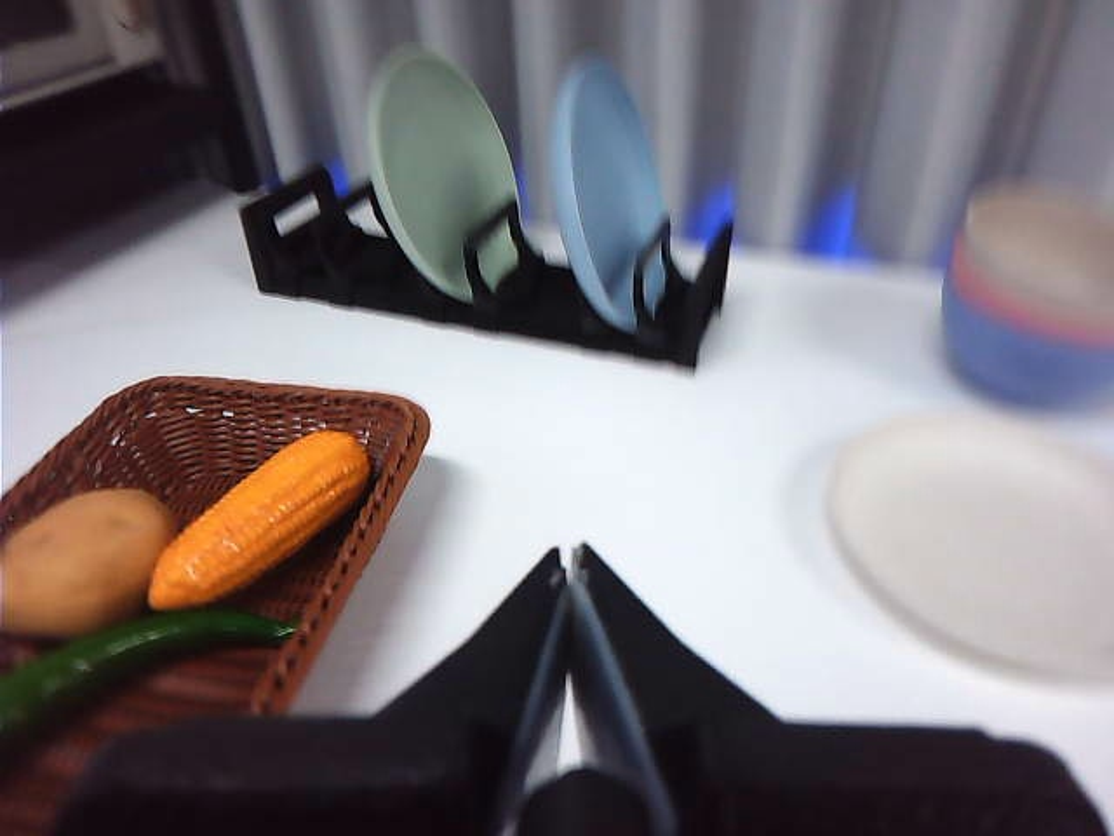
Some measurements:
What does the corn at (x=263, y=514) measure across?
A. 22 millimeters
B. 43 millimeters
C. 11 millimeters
B
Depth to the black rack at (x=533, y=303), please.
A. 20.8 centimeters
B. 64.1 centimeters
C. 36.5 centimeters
B
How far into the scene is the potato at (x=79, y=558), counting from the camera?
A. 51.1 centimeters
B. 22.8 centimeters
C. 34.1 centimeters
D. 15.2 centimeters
C
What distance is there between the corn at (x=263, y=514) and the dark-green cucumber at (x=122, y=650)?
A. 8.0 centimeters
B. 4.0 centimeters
A
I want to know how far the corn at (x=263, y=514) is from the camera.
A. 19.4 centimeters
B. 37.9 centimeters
B
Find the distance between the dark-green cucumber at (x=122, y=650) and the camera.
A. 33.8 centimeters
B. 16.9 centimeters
A
